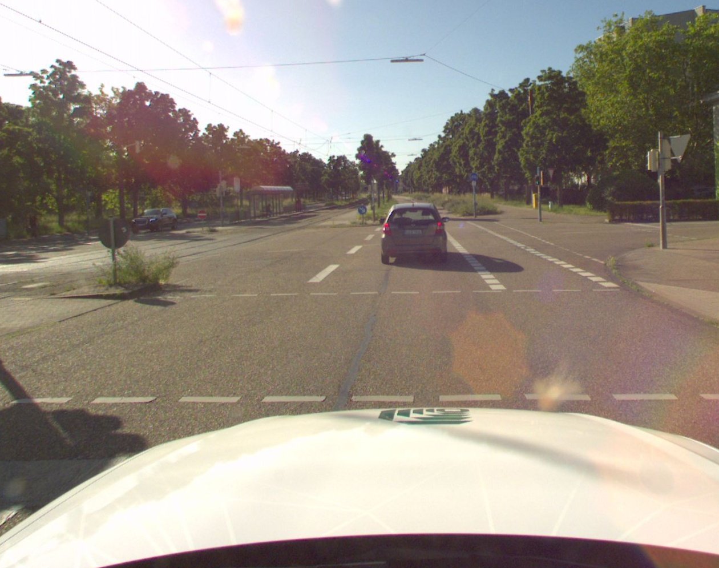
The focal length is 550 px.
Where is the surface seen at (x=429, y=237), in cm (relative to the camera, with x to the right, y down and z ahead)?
(170, -110, 1306)

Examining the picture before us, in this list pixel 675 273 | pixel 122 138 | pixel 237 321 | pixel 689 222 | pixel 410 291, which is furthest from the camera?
pixel 122 138

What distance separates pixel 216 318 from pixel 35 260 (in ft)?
51.3

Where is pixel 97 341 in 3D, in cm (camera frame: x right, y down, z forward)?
(-306, 62, 711)

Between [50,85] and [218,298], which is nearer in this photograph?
[218,298]

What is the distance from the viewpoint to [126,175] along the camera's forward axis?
56283 mm

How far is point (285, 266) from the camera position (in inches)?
572

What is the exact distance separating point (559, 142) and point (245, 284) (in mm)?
31978

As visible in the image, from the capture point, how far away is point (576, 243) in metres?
18.2

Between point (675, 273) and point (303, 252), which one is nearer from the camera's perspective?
point (675, 273)

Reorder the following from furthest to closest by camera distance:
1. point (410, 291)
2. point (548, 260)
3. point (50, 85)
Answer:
point (50, 85) → point (548, 260) → point (410, 291)

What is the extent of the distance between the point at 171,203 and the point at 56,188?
20.6 meters

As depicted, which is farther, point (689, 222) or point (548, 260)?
point (689, 222)

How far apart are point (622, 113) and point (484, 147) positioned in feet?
75.1

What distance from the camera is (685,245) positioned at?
15.8 metres

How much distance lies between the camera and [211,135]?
79.9 metres

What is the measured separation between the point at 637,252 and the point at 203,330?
12.0 meters

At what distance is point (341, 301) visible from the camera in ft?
29.9

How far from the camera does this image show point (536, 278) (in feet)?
35.4

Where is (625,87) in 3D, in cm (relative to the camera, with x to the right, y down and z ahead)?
(2018, -1455, 3844)

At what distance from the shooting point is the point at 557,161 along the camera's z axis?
39.8 meters

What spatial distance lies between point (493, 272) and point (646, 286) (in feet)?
10.9

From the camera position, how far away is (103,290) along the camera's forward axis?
10.8m
